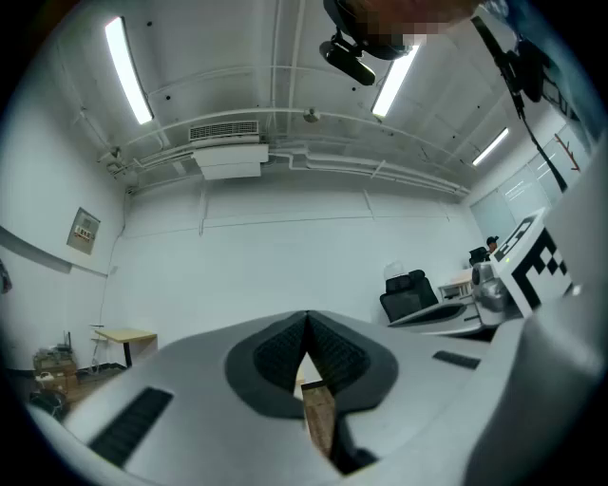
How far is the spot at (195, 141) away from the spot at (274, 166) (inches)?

51.8 inches

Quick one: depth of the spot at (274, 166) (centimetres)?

231.6 centimetres

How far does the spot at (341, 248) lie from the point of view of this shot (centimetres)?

192.2 centimetres

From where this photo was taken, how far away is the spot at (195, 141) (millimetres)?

1258 millimetres

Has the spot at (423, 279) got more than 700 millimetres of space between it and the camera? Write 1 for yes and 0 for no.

1

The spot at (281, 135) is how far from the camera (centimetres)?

171.7 centimetres

